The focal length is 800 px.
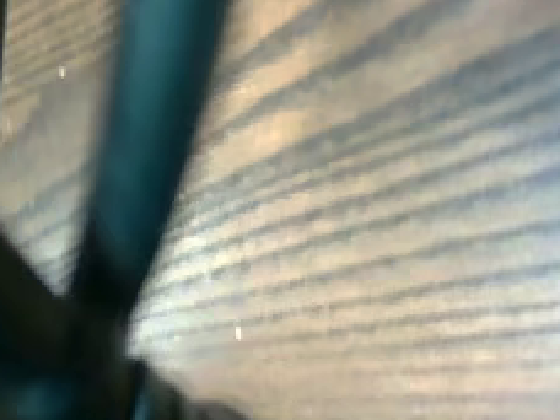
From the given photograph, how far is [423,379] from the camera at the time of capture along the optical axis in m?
0.194

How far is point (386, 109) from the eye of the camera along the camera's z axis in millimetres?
155

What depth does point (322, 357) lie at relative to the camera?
0.206m

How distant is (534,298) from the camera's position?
0.542 ft

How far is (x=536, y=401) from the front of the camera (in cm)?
18.1

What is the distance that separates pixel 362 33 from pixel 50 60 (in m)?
0.080

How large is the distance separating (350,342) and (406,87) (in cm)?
7.1

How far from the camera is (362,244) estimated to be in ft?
0.581

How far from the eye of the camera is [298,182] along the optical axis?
175 millimetres

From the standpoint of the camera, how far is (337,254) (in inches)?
7.16

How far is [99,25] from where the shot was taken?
0.571 ft

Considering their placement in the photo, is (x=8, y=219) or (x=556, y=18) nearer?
(x=556, y=18)

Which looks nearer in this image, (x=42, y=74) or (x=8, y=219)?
(x=42, y=74)

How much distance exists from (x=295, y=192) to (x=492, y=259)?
0.041m

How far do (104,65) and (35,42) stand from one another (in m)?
0.021

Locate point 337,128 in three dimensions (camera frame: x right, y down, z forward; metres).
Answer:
(0.010, -0.016, 0.162)

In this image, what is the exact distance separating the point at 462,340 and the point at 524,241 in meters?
0.031

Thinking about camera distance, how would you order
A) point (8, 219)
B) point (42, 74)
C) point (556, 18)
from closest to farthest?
point (556, 18), point (42, 74), point (8, 219)

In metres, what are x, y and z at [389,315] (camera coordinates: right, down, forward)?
(0.023, 0.024, 0.186)

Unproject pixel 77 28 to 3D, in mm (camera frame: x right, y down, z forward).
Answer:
(-46, -41, 177)

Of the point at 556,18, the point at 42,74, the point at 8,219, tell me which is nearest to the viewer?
the point at 556,18

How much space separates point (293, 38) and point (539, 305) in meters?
0.069
